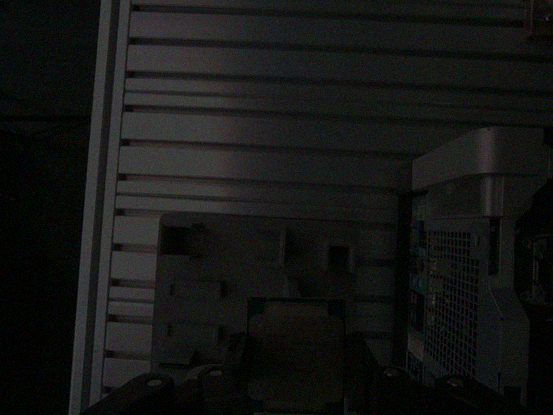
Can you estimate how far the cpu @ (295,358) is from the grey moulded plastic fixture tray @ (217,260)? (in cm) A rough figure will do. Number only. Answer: 24
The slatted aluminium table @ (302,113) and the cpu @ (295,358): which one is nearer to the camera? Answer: cpu
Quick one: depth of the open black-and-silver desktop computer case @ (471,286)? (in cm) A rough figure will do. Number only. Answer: 24
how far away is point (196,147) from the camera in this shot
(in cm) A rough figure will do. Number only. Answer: 39
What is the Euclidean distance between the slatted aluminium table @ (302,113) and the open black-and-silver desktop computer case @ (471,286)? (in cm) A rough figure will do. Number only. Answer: 24
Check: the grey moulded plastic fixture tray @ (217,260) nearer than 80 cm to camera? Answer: Yes.
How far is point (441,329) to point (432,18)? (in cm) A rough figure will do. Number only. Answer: 34
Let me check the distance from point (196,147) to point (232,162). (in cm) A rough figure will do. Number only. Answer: 4
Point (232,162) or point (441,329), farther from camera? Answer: point (232,162)
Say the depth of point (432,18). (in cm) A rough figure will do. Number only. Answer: 39
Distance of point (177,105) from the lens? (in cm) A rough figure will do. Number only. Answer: 39
